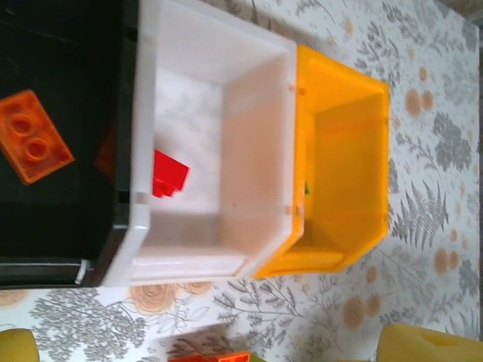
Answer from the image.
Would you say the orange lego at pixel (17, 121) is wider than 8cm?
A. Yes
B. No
B.

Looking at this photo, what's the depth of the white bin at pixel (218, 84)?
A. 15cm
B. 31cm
B.

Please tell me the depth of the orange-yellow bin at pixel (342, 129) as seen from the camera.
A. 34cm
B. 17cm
A.

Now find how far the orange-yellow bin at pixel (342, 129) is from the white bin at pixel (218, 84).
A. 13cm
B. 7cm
A.

